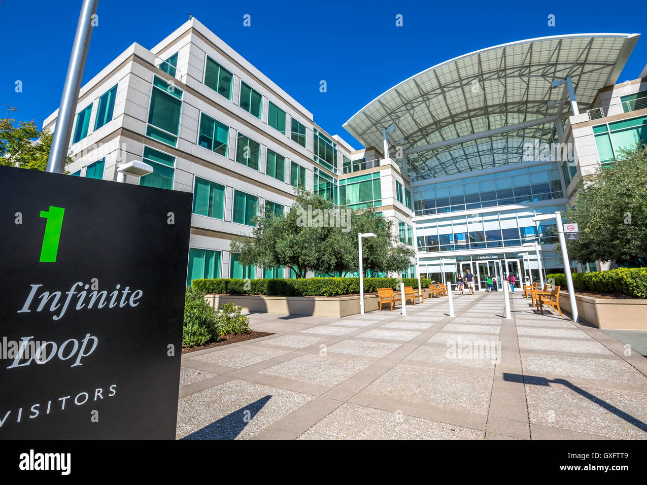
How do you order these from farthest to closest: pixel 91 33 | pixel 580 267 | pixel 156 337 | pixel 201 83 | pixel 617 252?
pixel 580 267 > pixel 201 83 > pixel 617 252 > pixel 91 33 > pixel 156 337

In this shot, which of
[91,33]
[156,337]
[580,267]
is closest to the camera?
[156,337]

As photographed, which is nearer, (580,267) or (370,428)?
(370,428)

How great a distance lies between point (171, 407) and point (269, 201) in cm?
2105

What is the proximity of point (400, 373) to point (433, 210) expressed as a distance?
33947mm

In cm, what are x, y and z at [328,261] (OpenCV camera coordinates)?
(21, 84, 1330)

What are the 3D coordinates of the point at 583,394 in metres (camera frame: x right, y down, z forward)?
(3.09, 1.81, 3.48)

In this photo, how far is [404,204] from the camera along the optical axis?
34022mm

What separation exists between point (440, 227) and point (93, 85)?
109ft

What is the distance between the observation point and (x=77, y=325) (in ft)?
5.52

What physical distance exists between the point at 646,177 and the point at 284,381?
1436 centimetres

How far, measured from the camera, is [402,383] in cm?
400

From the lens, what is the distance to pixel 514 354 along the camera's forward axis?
17.7ft

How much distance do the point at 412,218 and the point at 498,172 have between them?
10447 mm

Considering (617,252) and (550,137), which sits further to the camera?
(550,137)

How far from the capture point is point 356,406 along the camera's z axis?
3.27 m

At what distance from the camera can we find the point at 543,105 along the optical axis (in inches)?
1201

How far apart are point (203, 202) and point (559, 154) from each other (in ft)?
105

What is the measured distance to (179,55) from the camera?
18637mm

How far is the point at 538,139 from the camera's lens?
35505mm

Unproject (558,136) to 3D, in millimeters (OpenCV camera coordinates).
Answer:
(24678, -11104, 30818)

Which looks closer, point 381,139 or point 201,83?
point 201,83

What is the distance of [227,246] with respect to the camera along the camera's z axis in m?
18.6
